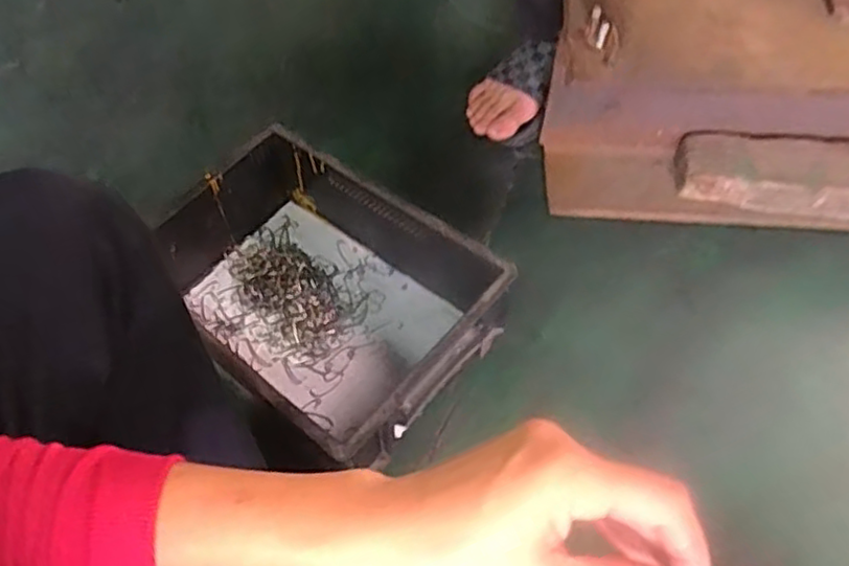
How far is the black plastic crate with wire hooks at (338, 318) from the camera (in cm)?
74.5
